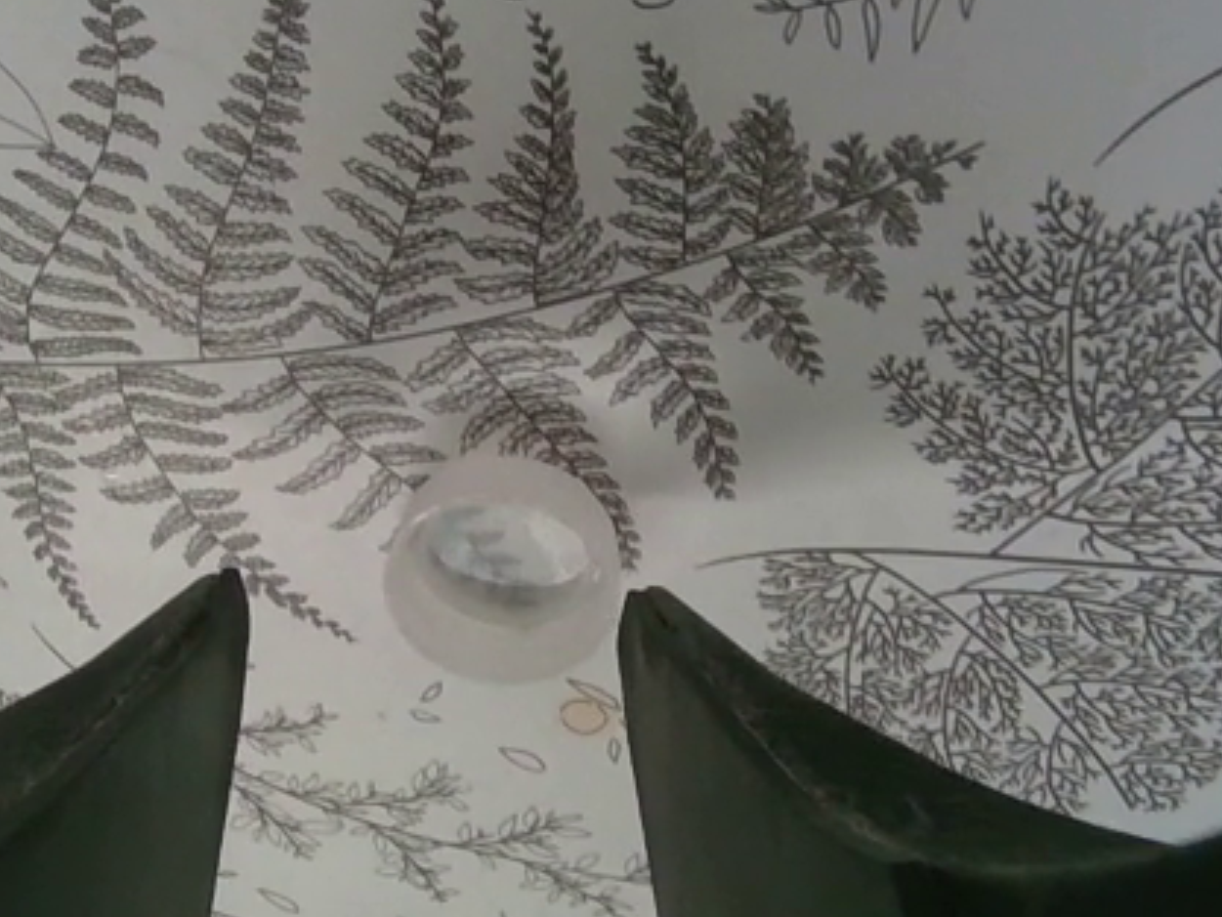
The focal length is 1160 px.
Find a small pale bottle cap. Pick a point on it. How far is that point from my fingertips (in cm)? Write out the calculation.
Where the fingertips would meet: at (431, 607), depth: about 14.9 cm
Small pale bottle cap: at (502, 558), depth: about 17.1 cm
Ahead = object depth - fingertip depth = 17.1 - 14.9 = 2.2 cm
Right of the fingertips: about 1.0 cm
Down from the fingertips: about -0.4 cm
Total distance = sqrt(ahead^2 + right^2 + down^2) = sqrt(2.2^2 + 1.0^2 + (-0.4)^2) = 2.4 cm
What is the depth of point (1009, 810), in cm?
7.7
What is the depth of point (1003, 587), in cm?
16.1
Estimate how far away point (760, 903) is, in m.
0.083
